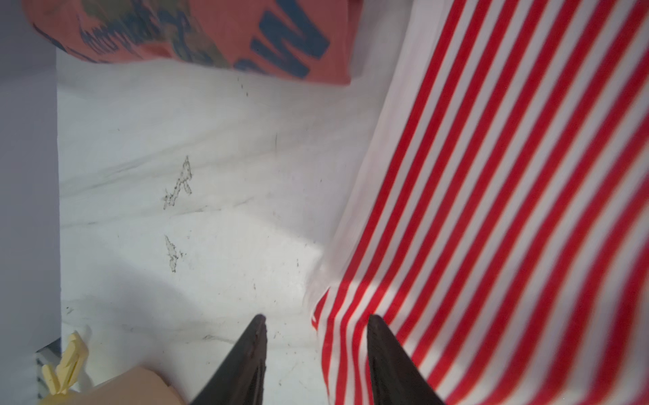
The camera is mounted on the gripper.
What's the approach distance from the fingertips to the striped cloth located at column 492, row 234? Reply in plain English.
Roughly 2.2 cm.
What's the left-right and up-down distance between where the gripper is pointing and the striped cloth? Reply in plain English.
Approximately 7.9 cm to the right and 2.9 cm up.
